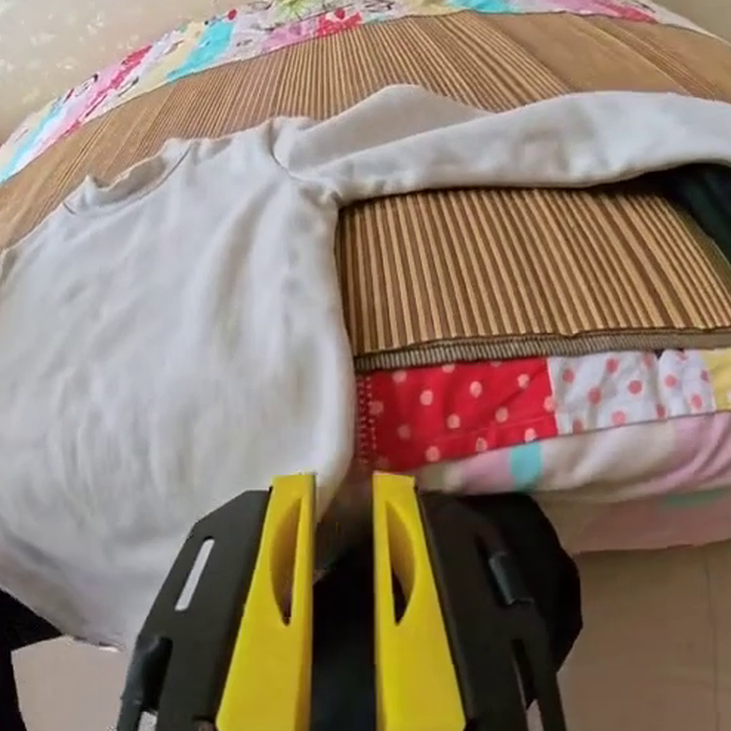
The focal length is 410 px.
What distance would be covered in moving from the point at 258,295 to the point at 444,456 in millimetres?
174

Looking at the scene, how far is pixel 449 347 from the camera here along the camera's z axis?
25.8cm

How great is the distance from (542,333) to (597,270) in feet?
0.254

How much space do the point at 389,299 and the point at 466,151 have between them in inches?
6.22

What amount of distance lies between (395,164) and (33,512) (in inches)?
16.64

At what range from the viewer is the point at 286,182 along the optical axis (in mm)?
373

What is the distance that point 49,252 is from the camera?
0.438 metres

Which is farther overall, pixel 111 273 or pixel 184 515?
pixel 111 273

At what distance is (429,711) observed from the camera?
0.050 m

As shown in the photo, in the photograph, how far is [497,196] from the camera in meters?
0.339

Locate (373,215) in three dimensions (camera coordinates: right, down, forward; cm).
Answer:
(0.8, -12.5, 34.6)

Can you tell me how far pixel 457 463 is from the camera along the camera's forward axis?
0.780 ft

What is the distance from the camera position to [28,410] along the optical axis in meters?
0.302

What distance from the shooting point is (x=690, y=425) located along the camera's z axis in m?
0.222

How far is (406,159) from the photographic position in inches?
13.47

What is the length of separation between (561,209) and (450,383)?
0.193 metres

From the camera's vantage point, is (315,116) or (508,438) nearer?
(508,438)

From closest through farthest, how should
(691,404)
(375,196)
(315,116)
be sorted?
(691,404)
(375,196)
(315,116)

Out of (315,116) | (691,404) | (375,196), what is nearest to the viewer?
(691,404)

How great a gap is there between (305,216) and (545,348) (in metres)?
0.208

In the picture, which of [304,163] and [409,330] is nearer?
[409,330]

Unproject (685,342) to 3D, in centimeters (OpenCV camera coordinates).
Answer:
(21.5, -3.0, 24.2)

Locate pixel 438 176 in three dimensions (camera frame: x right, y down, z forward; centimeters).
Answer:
(6.1, -15.8, 33.7)
